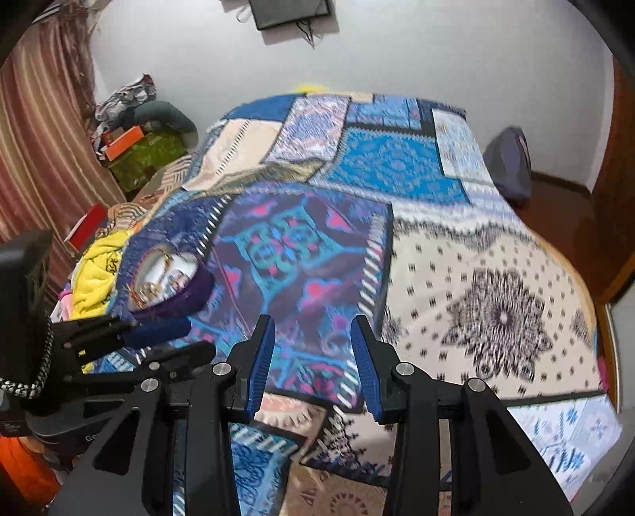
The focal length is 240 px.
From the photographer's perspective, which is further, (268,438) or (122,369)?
(122,369)

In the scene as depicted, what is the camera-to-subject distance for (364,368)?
0.088 meters

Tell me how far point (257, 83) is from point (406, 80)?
856 mm

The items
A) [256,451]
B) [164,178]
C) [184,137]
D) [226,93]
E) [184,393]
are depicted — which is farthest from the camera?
[184,137]

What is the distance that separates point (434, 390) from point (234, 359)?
2.77 inches

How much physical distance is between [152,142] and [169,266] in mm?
1559

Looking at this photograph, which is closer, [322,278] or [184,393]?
[184,393]

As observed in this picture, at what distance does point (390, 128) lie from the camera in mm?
511

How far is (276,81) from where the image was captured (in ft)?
3.716

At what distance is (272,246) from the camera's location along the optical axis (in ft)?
0.818

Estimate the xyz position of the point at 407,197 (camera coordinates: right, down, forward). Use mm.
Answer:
(156, -103, 359)

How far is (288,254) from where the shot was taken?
0.787ft

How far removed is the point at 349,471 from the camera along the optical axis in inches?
4.29

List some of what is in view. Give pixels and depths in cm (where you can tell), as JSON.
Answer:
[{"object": "yellow blanket", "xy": [97, 270]}, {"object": "dark bag", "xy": [510, 167], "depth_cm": 87.8}]

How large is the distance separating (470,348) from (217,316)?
0.731 ft

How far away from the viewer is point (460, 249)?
218mm

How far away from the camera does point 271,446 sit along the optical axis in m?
0.145

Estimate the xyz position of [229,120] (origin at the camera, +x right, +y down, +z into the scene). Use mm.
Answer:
(-235, -421, 611)
